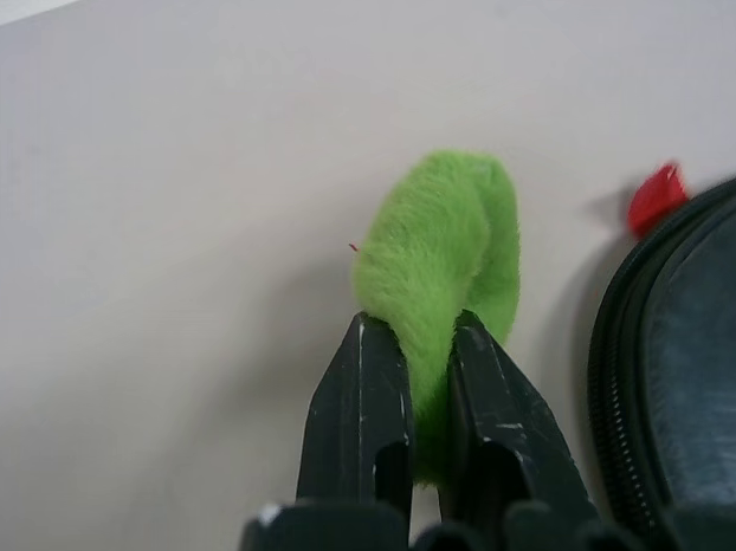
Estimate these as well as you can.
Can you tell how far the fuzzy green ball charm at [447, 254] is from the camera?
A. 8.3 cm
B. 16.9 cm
A.
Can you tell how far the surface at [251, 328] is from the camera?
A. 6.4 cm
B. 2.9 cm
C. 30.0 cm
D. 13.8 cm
D.
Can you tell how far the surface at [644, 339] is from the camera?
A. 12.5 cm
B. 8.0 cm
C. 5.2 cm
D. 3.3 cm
A.
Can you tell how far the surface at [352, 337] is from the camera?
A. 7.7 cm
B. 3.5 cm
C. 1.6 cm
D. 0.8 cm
A.
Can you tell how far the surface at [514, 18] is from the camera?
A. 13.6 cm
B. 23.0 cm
B.
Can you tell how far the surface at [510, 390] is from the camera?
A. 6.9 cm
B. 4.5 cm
A.
